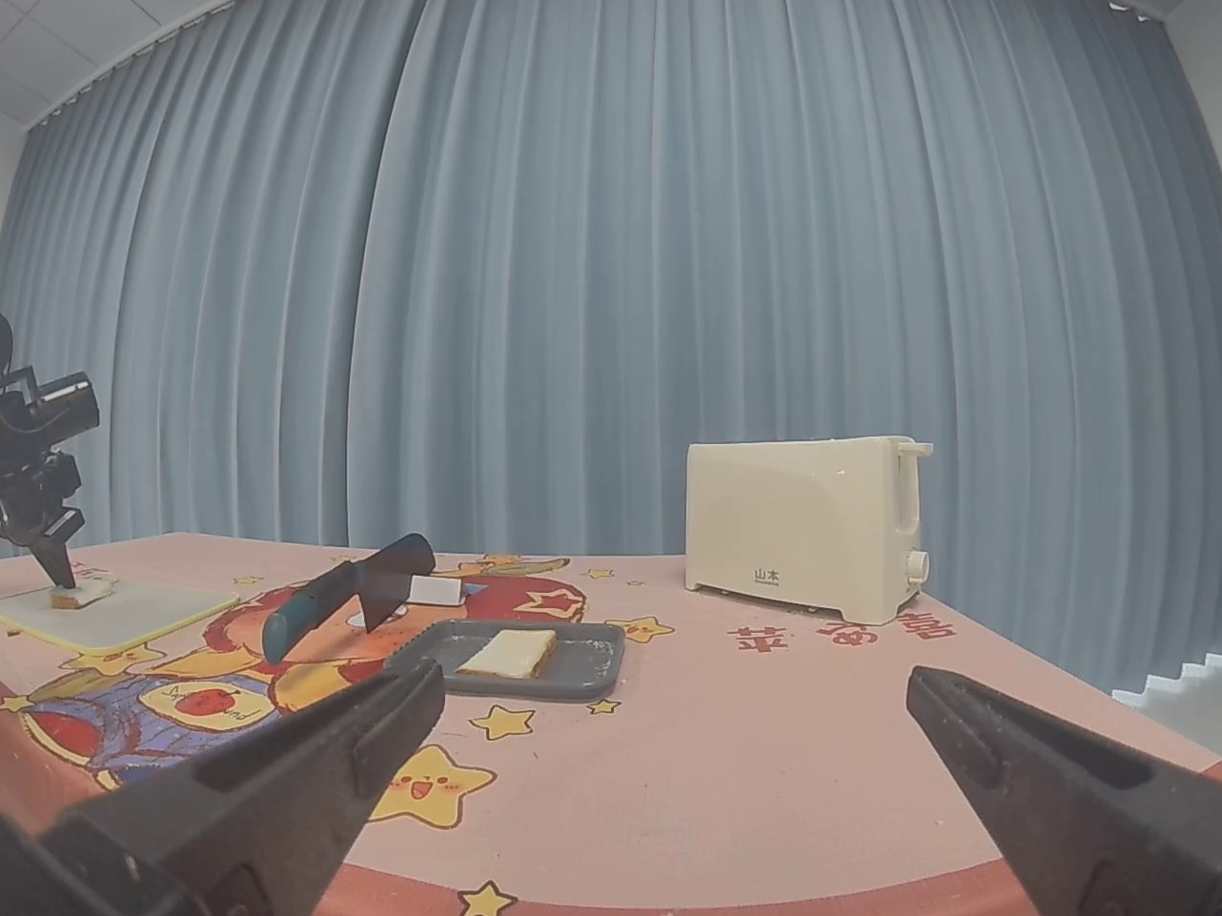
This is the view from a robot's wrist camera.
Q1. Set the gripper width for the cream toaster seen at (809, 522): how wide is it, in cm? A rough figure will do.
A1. 15cm

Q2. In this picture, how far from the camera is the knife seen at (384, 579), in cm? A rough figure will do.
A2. 40cm

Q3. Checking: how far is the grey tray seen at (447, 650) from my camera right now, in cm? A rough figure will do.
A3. 34cm

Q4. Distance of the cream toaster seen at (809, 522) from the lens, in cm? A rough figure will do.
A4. 43cm

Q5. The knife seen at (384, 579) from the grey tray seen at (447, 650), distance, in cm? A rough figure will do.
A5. 11cm

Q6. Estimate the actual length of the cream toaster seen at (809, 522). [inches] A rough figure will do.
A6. 9in

